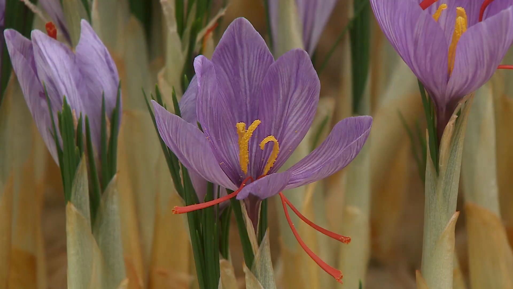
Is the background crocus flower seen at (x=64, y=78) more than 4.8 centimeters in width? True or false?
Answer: False.
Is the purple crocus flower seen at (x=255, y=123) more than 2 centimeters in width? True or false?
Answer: True.
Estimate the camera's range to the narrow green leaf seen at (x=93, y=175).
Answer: Around 16.1 centimeters.
